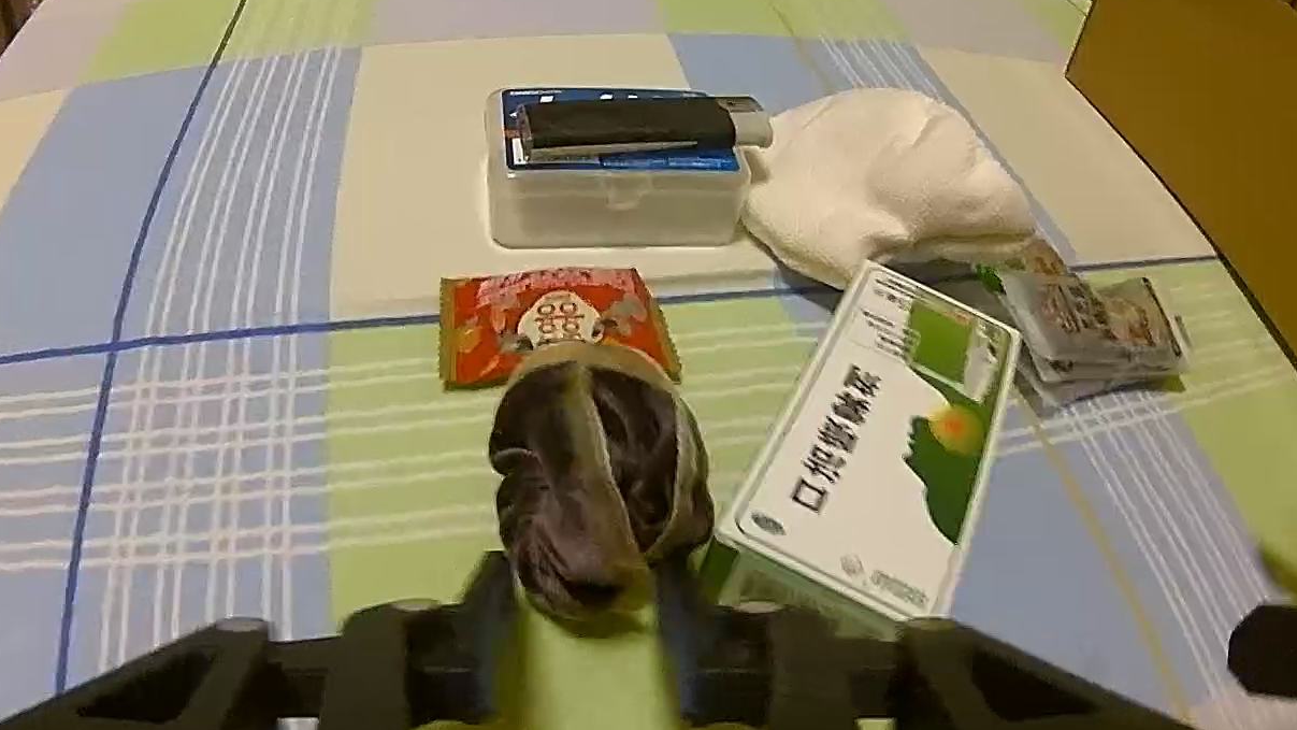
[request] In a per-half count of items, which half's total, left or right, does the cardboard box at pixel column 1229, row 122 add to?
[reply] Right.
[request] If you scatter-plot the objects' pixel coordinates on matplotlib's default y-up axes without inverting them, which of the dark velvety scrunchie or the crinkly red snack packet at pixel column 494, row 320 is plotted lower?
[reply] The crinkly red snack packet.
